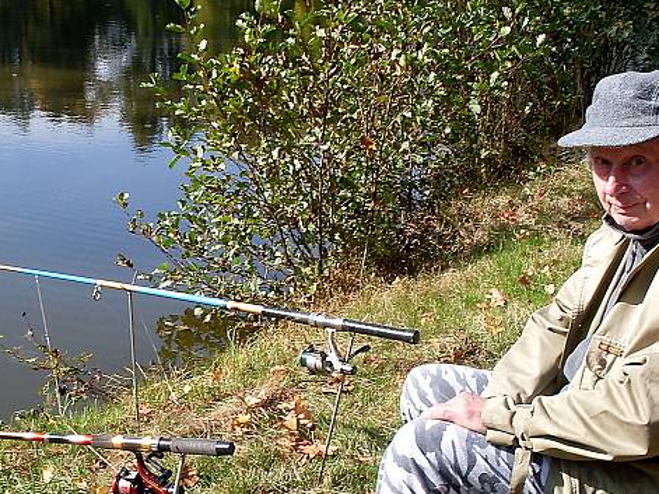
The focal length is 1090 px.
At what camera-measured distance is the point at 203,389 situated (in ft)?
17.2

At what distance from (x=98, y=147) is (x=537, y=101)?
203 inches

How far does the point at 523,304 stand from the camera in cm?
565

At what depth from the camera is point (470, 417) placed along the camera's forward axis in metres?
2.60

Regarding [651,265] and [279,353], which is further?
[279,353]

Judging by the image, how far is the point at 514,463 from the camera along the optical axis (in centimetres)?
253

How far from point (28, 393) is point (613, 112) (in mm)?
4978

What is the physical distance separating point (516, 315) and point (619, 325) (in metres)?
2.96

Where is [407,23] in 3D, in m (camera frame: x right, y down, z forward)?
(0.53, -1.52, 7.54)

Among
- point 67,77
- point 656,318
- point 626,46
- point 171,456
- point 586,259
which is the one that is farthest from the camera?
point 67,77

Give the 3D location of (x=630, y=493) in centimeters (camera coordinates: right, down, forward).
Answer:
(64, 53, 236)

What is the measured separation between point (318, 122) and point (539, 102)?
289 cm

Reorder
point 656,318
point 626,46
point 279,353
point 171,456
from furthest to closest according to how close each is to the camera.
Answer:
point 626,46
point 279,353
point 171,456
point 656,318

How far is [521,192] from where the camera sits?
8.33 meters

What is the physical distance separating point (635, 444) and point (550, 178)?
646 centimetres

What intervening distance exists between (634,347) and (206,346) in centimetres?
543

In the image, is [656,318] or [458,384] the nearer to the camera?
[656,318]

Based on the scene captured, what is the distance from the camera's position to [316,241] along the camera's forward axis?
24.4 feet

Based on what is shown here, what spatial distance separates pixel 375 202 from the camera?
7.43m

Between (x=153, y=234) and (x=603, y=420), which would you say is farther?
(x=153, y=234)

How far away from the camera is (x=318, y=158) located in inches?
288

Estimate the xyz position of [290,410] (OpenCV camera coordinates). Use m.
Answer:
(-0.17, 0.69, 4.58)

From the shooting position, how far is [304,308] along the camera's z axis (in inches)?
276
